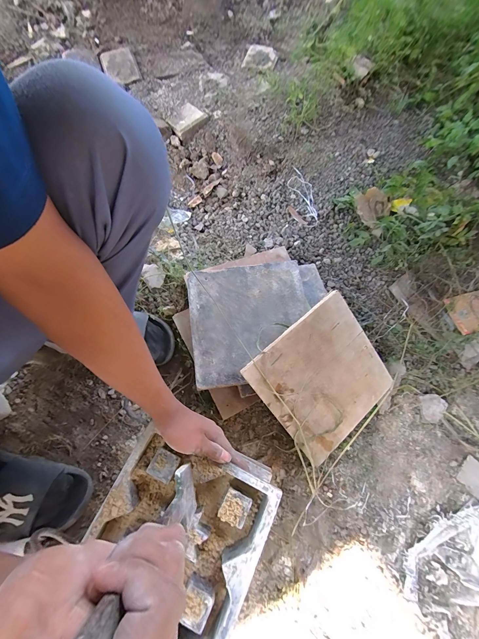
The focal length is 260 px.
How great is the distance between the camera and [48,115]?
190 mm

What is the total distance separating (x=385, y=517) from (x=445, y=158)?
882 millimetres

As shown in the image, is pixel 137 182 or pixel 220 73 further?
pixel 220 73

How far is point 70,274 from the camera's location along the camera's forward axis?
22.3cm

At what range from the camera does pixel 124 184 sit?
22.8 centimetres

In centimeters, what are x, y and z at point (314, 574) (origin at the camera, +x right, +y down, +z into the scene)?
(13.1, 44.5, 44.8)

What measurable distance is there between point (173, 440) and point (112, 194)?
31.1cm

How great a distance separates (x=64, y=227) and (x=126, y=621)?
255 mm

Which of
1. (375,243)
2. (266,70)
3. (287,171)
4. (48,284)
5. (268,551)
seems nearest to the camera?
(48,284)

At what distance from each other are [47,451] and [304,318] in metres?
0.56

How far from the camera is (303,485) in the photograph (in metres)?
0.50

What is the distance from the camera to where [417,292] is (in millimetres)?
599

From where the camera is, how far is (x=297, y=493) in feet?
1.62

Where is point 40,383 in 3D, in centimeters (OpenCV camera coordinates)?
(-41.2, 13.4, 53.3)

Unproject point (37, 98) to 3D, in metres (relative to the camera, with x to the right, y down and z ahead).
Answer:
(-0.148, -0.162, 0.188)

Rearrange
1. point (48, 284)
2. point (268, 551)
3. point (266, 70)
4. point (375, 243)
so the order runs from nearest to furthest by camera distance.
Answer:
point (48, 284), point (268, 551), point (375, 243), point (266, 70)

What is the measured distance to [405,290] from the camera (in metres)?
0.61

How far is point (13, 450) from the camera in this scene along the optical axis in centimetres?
49.0

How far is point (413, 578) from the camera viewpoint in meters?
0.44

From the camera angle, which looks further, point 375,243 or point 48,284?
point 375,243

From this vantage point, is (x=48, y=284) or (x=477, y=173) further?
(x=477, y=173)

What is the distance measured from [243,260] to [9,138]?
1.520 feet

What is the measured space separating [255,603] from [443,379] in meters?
0.56
